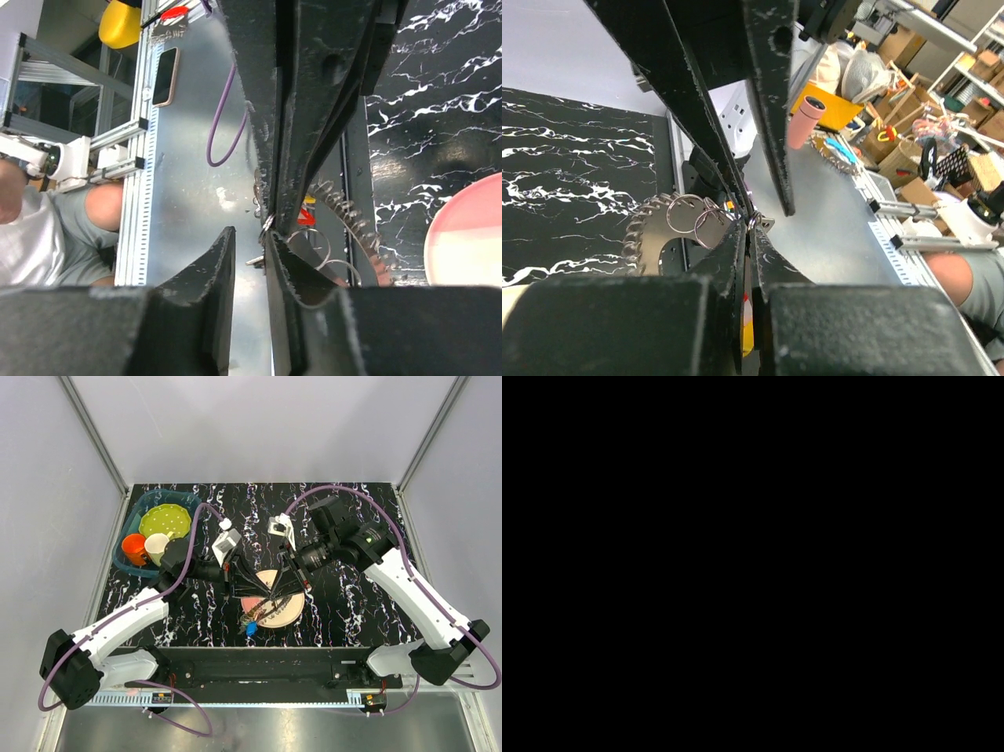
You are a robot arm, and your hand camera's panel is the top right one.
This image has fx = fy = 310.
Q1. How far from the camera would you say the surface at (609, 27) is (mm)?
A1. 88 mm.

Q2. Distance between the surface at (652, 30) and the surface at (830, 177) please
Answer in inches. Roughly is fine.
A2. 31 in.

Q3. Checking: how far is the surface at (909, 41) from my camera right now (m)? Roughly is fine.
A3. 3.80 m.

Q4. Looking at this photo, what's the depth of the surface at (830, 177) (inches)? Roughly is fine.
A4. 33 in.

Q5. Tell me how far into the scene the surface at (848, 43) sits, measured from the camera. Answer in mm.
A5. 989 mm.

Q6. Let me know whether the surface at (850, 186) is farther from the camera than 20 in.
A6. Yes.

